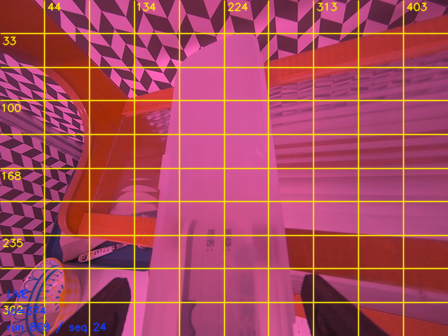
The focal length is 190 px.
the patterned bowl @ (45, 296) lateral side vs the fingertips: left
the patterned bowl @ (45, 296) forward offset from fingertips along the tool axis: 0.155 m
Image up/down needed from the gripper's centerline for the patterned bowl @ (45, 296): down
